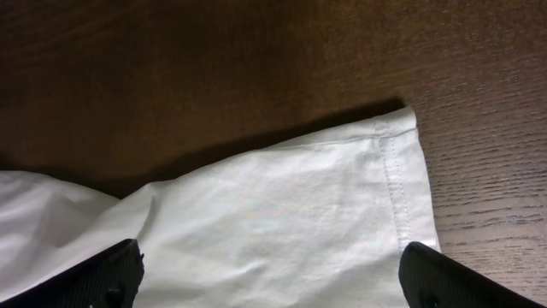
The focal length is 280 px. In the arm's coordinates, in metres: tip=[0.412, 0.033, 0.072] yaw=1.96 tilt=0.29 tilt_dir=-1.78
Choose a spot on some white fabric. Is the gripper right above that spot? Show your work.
White fabric: at (279, 229)
Where the gripper would land: (302, 178)
Error right in the picture: about -0.013 m
Error up in the picture: about -0.038 m
Picture right, in the arm's axes = (cos(yaw), sin(yaw)) = (cos(1.96), sin(1.96)) = (-0.379, 0.925)
Picture up, in the arm's axes = (-sin(yaw), cos(yaw)) = (-0.925, -0.379)
Move = error right * picture right + error up * picture up = -0.013 * (-0.379, 0.925) + (-0.038) * (-0.925, -0.379) = (0.040, 0.002) m
New position = tip + move = (0.412, 0.033) + (0.040, 0.002) = (0.452, 0.035) m
Distance to move = sqrt(0.040^2 + 0.002^2) = 0.040 m
Lined up (within 0.02 m)? 0.040 >= 0.02, so no
